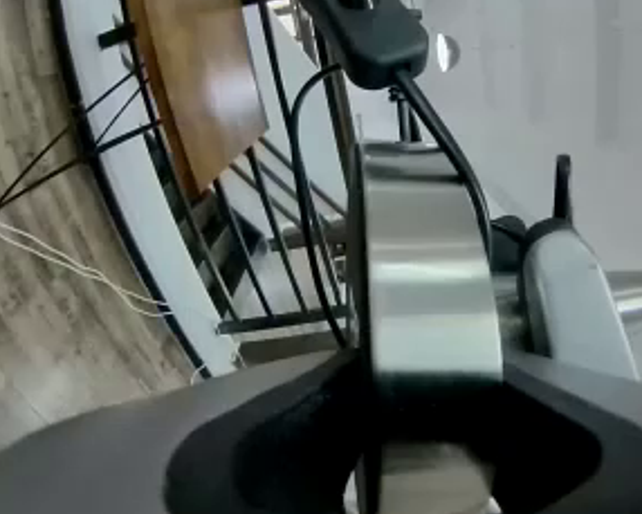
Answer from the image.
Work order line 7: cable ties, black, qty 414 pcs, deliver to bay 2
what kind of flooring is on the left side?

It's a wood-look plank floor in a greyish brown tone.

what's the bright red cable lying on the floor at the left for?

The cable on the floor at the left is white, not red, and its purpose isn't clear from the photo.

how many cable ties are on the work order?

414 pcs

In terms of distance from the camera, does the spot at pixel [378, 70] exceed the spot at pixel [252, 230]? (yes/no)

no

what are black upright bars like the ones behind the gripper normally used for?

Bars like those are normally used as a railing to keep people from falling.

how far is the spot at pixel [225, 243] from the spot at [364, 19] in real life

Looks like 2.78 m.

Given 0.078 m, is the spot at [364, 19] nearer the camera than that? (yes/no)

no

